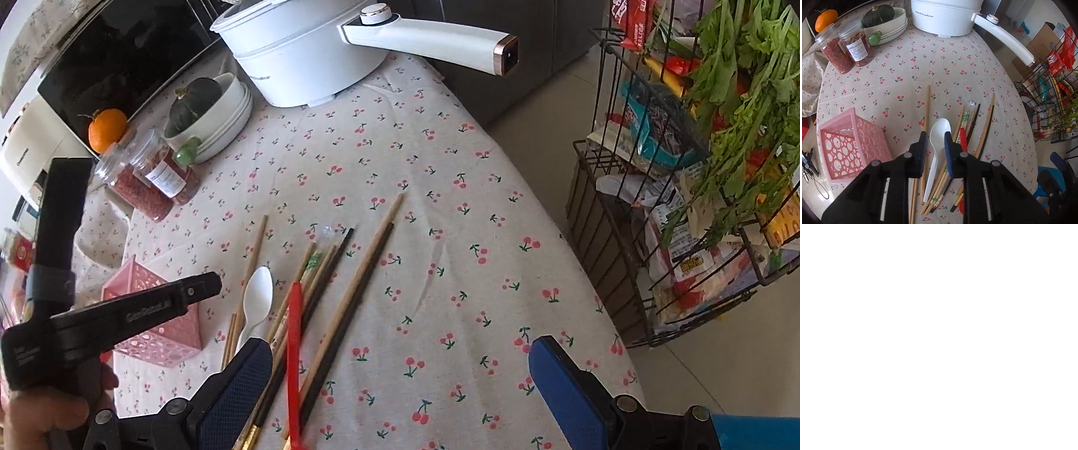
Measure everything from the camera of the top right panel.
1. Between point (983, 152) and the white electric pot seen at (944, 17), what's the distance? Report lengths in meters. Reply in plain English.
A string stretched from point (983, 152) to the white electric pot seen at (944, 17) would measure 0.332 meters.
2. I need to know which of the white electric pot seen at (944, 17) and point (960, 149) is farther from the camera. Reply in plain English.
Looking at the white electric pot seen at (944, 17) and point (960, 149), the one further back is the white electric pot seen at (944, 17).
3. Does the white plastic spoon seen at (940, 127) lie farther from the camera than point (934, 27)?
no
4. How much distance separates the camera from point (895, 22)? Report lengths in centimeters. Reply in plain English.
Point (895, 22) lies at roughly 19.2 centimeters from the camera.
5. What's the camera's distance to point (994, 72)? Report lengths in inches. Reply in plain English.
Point (994, 72) lies at roughly 10.0 inches from the camera.
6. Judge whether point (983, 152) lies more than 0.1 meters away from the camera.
yes
